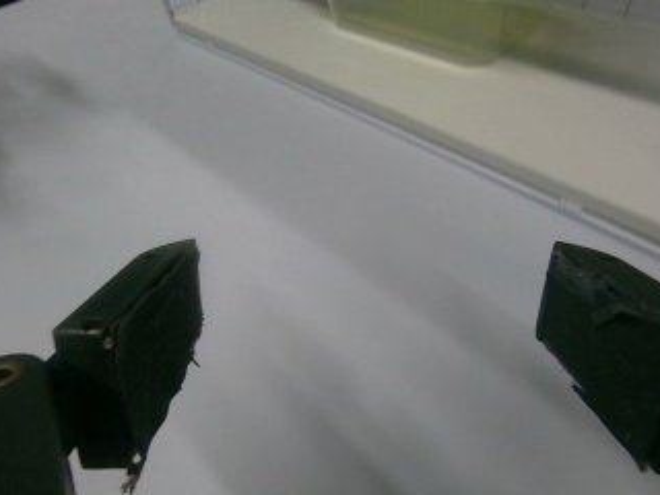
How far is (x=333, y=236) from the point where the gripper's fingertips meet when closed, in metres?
0.10

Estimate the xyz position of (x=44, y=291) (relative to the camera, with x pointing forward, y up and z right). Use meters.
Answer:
(0.207, -0.021, -0.134)

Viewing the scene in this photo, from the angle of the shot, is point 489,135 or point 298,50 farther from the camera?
point 298,50

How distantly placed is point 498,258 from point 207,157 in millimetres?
167

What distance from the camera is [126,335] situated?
65 mm

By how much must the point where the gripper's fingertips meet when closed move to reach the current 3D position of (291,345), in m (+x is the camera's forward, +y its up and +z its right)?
(0.063, -0.032, -0.022)

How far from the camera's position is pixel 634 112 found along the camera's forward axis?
218 millimetres

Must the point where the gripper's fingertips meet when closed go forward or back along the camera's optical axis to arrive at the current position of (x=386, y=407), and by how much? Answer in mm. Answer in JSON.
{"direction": "forward", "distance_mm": 43}

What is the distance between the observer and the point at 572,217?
20.0cm

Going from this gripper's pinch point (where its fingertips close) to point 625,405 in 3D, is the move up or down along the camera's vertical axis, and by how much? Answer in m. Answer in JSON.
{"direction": "down", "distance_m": 0.019}

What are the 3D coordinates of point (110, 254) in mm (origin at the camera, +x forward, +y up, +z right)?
(218, -4, -108)

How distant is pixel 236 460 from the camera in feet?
0.49

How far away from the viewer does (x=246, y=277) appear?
0.653 feet

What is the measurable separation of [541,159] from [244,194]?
0.14 metres

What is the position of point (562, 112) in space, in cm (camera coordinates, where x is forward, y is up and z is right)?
(22.5, 6.8, 11.6)

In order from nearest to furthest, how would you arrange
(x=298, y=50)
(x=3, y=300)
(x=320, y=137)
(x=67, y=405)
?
(x=67, y=405)
(x=3, y=300)
(x=320, y=137)
(x=298, y=50)

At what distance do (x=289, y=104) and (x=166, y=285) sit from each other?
0.23 metres

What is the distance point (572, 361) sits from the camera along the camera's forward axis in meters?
0.09

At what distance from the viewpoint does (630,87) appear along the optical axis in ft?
0.76

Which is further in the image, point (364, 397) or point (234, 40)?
point (234, 40)

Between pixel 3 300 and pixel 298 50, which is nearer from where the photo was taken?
pixel 3 300

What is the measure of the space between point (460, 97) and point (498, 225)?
83 millimetres

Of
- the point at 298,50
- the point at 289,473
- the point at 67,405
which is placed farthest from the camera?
the point at 298,50

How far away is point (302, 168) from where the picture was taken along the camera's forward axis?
0.24 meters

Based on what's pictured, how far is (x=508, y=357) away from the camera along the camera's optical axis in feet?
0.53

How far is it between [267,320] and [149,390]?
11.3 cm

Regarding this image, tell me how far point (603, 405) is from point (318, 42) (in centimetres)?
28.6
